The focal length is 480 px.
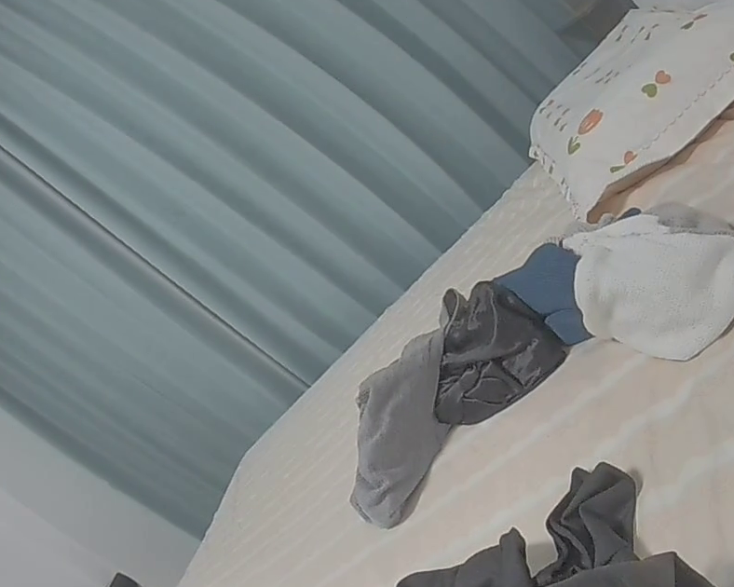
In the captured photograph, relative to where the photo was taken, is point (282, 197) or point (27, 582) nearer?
point (282, 197)

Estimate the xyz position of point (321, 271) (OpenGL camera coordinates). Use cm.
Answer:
(-16.3, 8.1, -177.4)

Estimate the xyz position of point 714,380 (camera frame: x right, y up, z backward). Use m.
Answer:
(0.257, -0.050, -0.306)

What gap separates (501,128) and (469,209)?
277 mm

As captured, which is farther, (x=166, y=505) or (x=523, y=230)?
(x=166, y=505)

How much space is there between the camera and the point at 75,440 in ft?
8.139

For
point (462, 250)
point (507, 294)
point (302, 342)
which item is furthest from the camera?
point (302, 342)

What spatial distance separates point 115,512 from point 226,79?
2433mm

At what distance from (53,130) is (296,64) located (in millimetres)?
1006

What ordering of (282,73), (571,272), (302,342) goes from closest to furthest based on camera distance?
1. (571,272)
2. (282,73)
3. (302,342)

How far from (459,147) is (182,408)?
5.500ft

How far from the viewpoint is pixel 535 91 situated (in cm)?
150.3

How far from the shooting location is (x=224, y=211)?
1752 millimetres

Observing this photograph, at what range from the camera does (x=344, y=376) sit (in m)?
1.337

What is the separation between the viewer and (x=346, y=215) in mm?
1683

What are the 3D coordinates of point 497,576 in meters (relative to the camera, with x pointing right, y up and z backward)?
(0.087, -0.176, -0.265)

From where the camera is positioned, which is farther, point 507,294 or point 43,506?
point 43,506

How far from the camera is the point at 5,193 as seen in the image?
1863mm

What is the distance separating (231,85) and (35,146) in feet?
2.946

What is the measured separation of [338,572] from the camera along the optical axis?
0.548 m

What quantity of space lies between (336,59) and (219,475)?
1997 mm

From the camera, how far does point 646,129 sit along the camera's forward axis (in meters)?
0.605

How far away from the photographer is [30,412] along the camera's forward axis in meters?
2.463
